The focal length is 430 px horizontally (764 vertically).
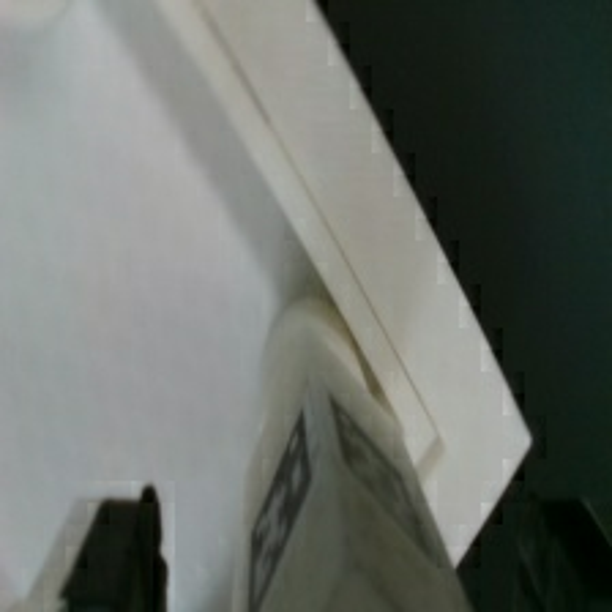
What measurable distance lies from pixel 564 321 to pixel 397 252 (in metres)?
0.077

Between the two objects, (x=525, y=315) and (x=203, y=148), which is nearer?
(x=203, y=148)

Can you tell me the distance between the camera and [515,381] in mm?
156

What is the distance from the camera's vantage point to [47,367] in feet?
0.450

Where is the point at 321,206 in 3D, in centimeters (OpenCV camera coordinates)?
(0.3, -1.4, 11.3)

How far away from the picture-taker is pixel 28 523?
144 mm

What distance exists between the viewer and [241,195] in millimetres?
135

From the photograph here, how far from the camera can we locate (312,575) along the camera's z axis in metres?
0.063

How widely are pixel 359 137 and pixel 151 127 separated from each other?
63 mm

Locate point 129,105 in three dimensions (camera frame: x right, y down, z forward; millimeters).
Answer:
(-53, -33, 128)

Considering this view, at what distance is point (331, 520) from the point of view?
0.064 meters

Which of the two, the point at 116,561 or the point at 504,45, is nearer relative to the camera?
the point at 116,561

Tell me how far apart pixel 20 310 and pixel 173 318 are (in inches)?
1.81

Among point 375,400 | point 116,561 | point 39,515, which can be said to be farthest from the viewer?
point 39,515

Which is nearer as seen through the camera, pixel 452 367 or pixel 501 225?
pixel 452 367

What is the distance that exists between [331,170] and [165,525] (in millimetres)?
91

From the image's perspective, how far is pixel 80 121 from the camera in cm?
12.8

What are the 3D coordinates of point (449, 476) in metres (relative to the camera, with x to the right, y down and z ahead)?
(0.041, 0.029, 0.128)

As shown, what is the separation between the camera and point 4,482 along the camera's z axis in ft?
0.463

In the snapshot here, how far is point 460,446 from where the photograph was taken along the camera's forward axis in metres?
0.127

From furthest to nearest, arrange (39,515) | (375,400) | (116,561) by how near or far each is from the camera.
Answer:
1. (39,515)
2. (375,400)
3. (116,561)

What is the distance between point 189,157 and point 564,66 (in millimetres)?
121
